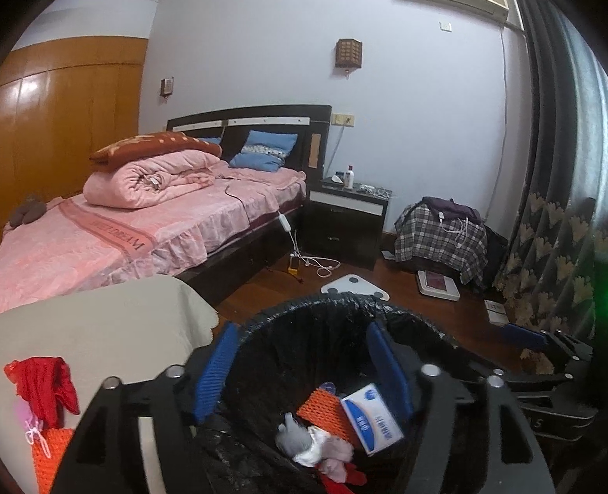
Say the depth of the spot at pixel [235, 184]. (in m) 1.37
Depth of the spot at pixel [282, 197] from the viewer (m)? 1.43
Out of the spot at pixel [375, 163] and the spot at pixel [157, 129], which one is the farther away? spot at pixel [157, 129]
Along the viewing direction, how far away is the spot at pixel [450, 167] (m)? 1.36
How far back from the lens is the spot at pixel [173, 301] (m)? 0.34
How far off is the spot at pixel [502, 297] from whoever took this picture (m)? 1.23
